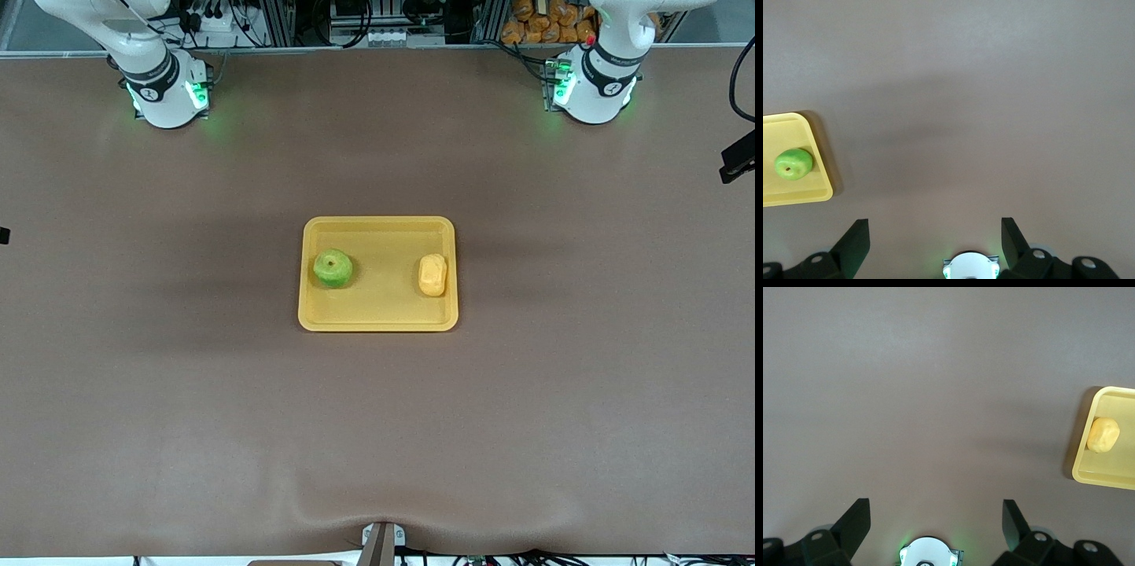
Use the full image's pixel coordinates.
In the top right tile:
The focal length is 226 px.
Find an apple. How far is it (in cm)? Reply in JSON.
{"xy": [793, 163], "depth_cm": 56.0}
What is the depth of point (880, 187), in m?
0.659
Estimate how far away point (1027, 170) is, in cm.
62.9
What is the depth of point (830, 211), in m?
0.695
